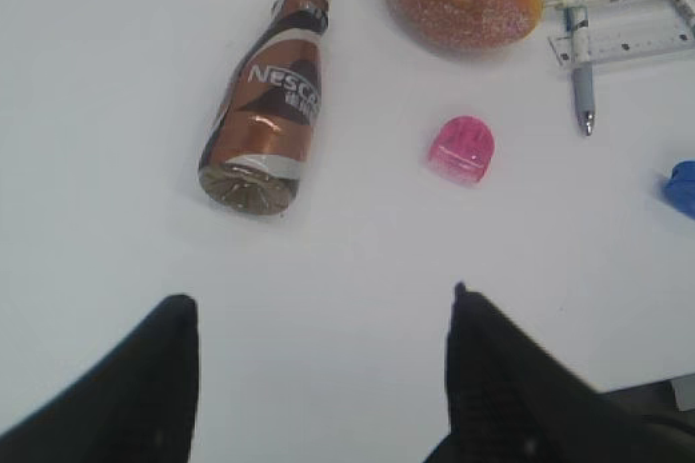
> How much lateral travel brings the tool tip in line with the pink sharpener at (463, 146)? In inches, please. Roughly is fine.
Right 4 in
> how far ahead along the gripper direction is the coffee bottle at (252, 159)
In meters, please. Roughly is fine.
About 0.23 m
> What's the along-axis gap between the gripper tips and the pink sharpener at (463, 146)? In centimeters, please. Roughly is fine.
About 29 cm
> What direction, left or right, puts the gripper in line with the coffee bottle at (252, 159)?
Left
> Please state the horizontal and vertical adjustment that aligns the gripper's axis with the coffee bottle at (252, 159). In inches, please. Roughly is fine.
Left 1 in and down 2 in
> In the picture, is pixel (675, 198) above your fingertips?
Yes
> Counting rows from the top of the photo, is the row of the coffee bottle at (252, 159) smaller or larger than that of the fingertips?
Smaller
